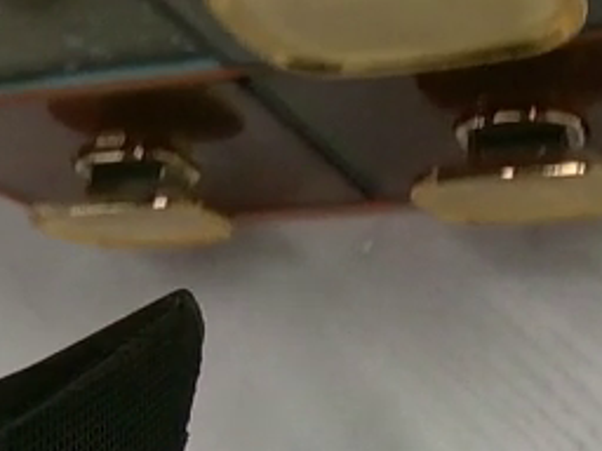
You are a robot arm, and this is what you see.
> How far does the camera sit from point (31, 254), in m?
Close to 0.254 metres.
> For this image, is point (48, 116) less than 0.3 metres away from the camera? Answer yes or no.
Yes
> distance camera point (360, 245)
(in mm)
About 216 millimetres from the camera.
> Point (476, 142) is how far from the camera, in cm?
15.7 centimetres, roughly.
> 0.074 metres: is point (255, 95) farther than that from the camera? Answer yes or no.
Yes
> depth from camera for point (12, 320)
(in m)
The camera is 0.250 metres from point (12, 320).
